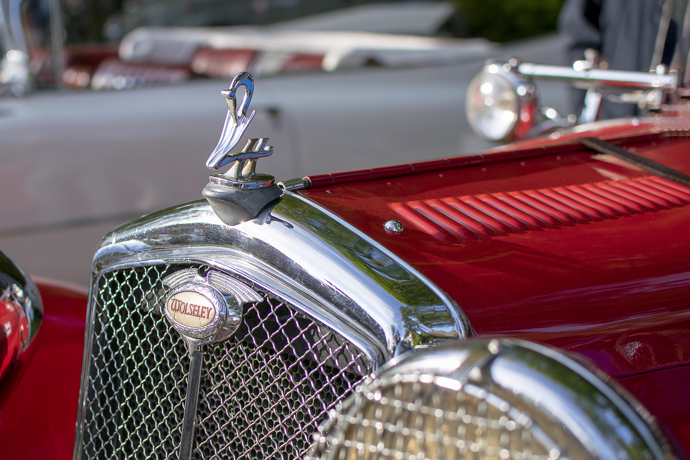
The camera sees the oval enamel badge at (191, 309) at a depth of 1.17 m.
The camera sees the chrome radiator cap at a depth of 1.14 m.
The camera sees the wolseley badge at (202, 312) at a depth of 1.16 m.
The camera sees the spot at (108, 256) at a depth of 1.31 m.
The camera sees the spot at (400, 337) at a depth of 1.06 m.
